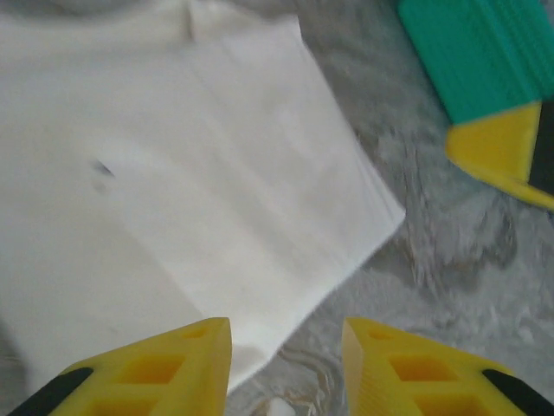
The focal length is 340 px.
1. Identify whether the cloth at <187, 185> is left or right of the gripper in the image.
Left
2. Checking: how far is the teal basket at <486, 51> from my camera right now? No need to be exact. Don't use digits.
Forty centimetres
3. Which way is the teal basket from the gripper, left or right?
Right
